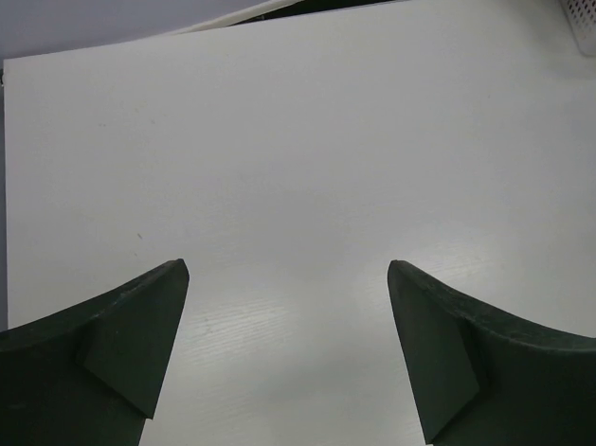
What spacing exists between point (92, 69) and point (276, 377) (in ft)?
1.561

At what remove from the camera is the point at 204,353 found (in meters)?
0.397

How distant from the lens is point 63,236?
434 mm

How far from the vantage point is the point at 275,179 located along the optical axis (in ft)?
1.531

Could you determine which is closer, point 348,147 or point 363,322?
point 363,322

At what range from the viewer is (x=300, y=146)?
19.03 inches

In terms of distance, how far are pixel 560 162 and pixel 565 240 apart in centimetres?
11.0

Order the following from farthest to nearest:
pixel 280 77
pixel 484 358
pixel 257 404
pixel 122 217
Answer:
pixel 280 77 > pixel 122 217 > pixel 257 404 > pixel 484 358

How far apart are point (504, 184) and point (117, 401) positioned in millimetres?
502

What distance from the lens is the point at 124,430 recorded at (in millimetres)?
99

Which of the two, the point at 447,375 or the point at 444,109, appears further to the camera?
the point at 444,109

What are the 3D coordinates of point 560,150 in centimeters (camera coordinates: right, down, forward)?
(35.6, -9.9, 49.5)

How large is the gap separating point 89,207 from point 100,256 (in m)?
0.064

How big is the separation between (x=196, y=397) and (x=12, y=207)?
1.038ft

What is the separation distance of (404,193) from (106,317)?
420 mm

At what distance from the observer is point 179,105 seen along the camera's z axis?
49.8 centimetres

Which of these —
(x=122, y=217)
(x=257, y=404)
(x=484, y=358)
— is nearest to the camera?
(x=484, y=358)

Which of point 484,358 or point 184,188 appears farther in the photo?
point 184,188

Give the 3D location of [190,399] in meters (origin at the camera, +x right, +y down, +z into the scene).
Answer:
(-0.111, 0.183, 0.381)

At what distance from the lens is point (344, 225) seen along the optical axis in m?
0.449

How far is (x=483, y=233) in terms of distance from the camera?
0.452m

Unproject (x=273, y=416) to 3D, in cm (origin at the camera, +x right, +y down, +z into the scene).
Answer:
(-2.5, 20.0, 37.9)

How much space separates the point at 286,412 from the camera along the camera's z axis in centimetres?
38.1
